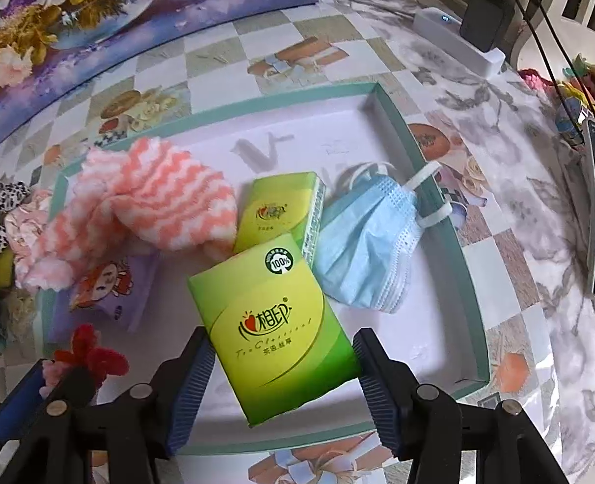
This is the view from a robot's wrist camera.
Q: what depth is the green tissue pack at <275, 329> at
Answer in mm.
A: I'd say 105 millimeters.
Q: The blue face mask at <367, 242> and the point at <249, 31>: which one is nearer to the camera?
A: The blue face mask at <367, 242> is closer.
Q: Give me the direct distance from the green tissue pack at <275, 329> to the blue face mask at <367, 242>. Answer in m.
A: Roughly 0.091 meters.
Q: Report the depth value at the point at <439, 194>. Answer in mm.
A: About 178 millimeters from the camera.
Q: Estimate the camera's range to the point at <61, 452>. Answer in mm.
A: That's 42 millimeters.
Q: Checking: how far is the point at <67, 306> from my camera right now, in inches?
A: Somewhere near 6.3 inches.
